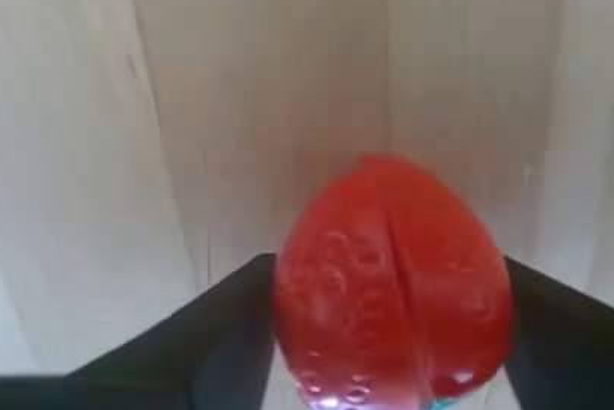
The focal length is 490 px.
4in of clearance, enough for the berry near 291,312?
Yep

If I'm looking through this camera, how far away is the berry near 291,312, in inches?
3.1

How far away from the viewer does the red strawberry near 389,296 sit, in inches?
2.9

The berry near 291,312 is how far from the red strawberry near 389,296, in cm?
1.7

